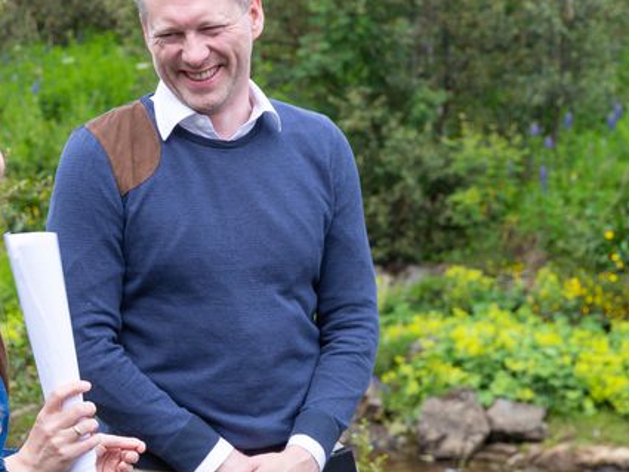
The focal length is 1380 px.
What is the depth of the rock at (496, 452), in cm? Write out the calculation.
Edge pixels: (472, 459), (519, 446)
Actual span: about 36.1 cm
Apparent span = sqrt((519 - 472)^2 + (459 - 446)^2) = 49 px
Depth = focal length * actual span / apparent span = 1380 * 36.1 / 49 = 1016.7 cm
